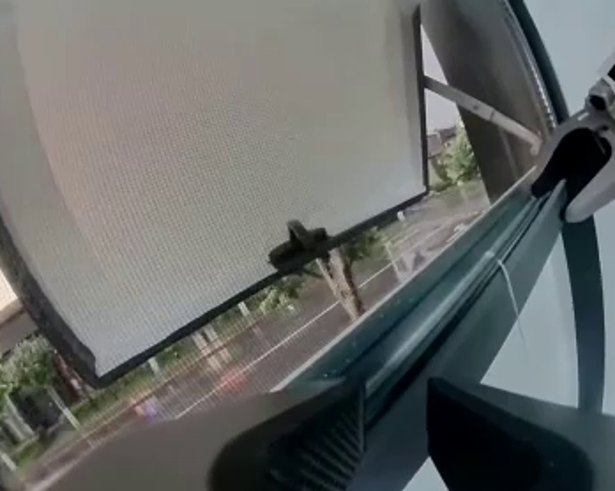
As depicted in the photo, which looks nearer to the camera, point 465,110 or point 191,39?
point 191,39

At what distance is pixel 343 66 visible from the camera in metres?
0.464

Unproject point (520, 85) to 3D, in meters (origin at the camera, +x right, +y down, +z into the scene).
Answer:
(0.386, -0.325, 0.360)

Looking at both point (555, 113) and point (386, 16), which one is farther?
point (386, 16)

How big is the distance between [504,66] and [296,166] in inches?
18.16

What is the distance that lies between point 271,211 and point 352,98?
10.83 inches

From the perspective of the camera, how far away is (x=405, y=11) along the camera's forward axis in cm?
47.2

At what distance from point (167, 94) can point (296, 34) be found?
231 mm

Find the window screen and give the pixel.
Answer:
(184,87)

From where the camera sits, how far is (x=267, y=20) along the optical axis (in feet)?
1.224

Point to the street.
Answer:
[184,377]

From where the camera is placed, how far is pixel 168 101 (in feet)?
1.155

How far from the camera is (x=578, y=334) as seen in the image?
44.5 centimetres

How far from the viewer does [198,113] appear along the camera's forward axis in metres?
0.378

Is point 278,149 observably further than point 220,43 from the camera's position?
Yes

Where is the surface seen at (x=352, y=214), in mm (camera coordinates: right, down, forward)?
(93, -67, 564)

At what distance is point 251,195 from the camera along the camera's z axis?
45.5cm

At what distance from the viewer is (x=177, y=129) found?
0.371 m

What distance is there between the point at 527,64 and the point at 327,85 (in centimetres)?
38.5
